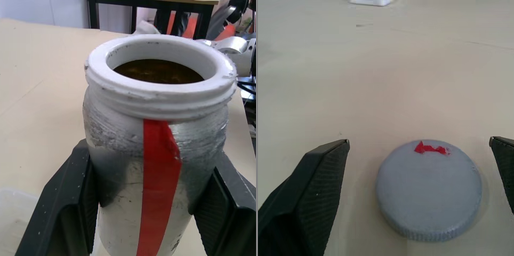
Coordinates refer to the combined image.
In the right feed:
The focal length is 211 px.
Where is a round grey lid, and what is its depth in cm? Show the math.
Pixel: (430, 189)
Endpoints: (376, 190), (482, 190)
Apparent span = 482 - 376 = 106 px
Physical span ~ 4.5 cm
Distance from the camera = focal length * physical span / apparent span = 211 * 4.5 / 106 = 9.0 cm
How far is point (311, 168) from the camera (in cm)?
6.6
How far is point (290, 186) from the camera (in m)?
0.060
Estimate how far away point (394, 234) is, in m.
0.087
